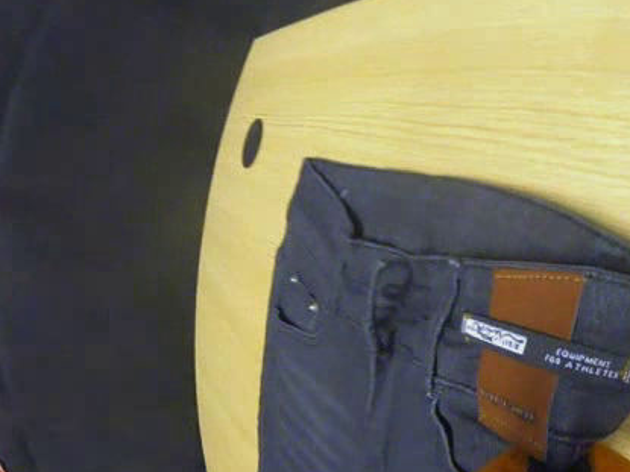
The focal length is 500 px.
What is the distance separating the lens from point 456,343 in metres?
0.180

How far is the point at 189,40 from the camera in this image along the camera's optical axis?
589 millimetres

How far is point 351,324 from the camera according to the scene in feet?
0.925

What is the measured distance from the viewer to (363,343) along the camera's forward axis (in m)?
0.263

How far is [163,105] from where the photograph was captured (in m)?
0.598

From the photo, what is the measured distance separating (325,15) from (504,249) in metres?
0.369

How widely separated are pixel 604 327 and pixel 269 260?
339mm

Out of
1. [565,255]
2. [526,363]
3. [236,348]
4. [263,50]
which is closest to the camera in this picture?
[526,363]

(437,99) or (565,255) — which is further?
(437,99)

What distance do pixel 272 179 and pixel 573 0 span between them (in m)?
0.322

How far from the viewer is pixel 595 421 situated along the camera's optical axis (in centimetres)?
11.8

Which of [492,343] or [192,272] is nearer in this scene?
[492,343]

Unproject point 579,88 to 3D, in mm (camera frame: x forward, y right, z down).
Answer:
(167, 101, -70)

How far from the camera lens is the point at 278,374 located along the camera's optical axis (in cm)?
38.7

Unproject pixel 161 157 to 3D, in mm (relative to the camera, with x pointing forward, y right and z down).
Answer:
(614, -211, -110)

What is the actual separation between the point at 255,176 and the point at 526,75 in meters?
0.340

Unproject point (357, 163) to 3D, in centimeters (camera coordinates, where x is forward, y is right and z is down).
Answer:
(31.9, 2.7, -5.3)

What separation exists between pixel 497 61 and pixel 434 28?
2.93 inches

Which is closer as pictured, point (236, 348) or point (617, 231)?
point (617, 231)

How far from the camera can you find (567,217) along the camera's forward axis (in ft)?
0.521

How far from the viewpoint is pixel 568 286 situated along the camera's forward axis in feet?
0.428

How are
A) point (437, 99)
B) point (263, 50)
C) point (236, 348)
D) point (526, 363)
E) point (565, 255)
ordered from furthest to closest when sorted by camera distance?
point (263, 50), point (236, 348), point (437, 99), point (565, 255), point (526, 363)

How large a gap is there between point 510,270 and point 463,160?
8.9cm
